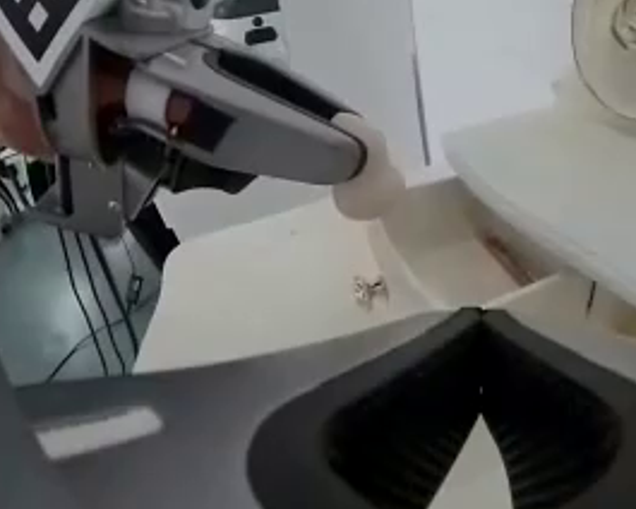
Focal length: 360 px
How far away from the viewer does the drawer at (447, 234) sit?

approx. 306 mm

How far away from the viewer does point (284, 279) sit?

approx. 353 mm

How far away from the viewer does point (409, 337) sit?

approx. 108 mm

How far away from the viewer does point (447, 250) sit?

approx. 303 mm

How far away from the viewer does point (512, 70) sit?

approx. 360 mm

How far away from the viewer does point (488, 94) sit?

approx. 442 mm

